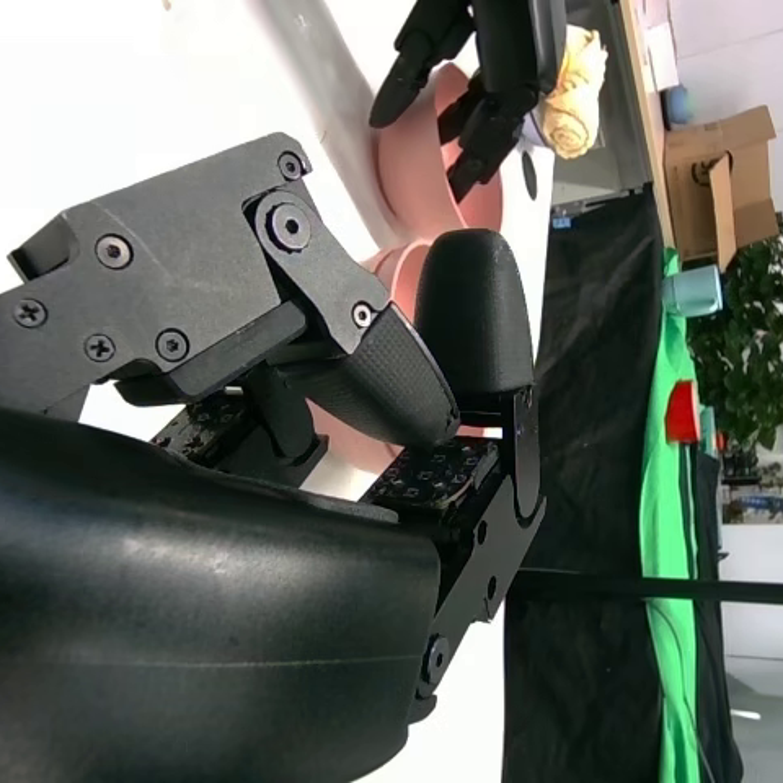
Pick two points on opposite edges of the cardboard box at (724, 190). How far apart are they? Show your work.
Real size ≈ 36.3 cm
Edge pixels: (716, 123), (733, 256)
Apparent size = √((733 - 716)² + (256 - 123)²) = 134 px
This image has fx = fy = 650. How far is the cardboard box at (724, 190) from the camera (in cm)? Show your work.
Depth = focal length · real size / apparent size = 650 · 36.3 / 134 = 176.1 cm
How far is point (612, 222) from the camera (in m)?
1.044
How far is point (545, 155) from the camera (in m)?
0.789
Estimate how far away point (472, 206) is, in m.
0.464
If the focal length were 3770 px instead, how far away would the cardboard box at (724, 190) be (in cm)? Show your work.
Depth = focal length · real size / apparent size = 3770 · 36.3 / 134 = 1021.3 cm
